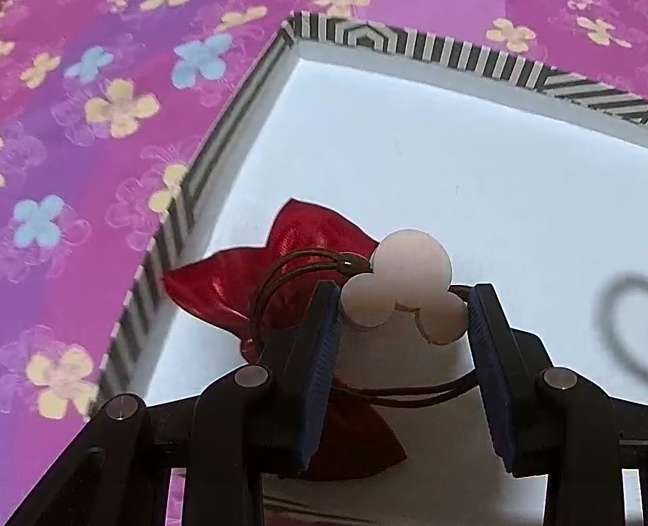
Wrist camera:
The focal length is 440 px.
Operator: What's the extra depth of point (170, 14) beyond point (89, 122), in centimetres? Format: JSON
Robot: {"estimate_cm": 5.0}
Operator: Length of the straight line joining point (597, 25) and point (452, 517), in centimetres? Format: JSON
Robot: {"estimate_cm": 36.9}
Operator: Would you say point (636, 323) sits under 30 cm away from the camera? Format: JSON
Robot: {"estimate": true}
